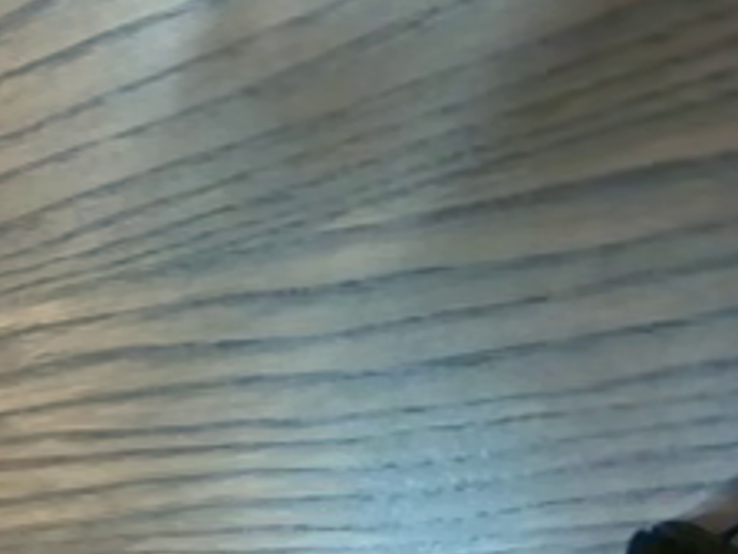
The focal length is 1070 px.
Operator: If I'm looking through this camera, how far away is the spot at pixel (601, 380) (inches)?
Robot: approximately 8.1 inches
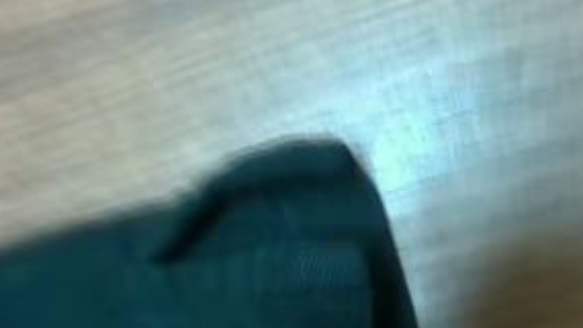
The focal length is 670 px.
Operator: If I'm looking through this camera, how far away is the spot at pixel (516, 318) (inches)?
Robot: approximately 4.5 inches
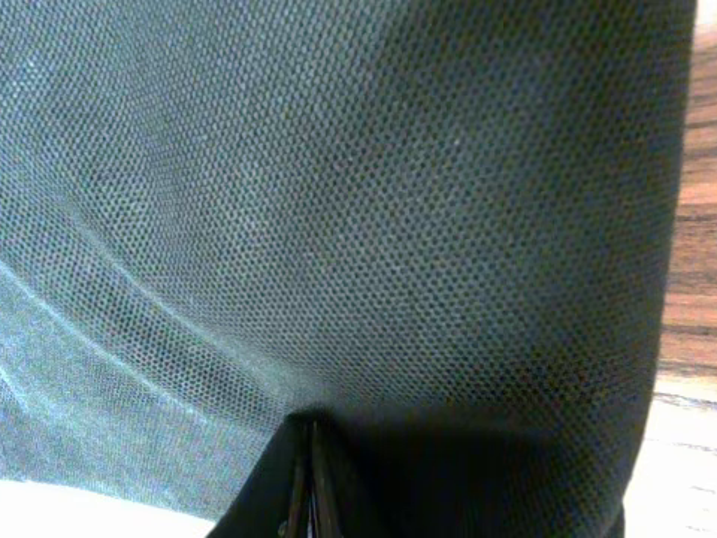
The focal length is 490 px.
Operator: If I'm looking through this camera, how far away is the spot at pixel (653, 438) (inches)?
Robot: approximately 3.5 inches
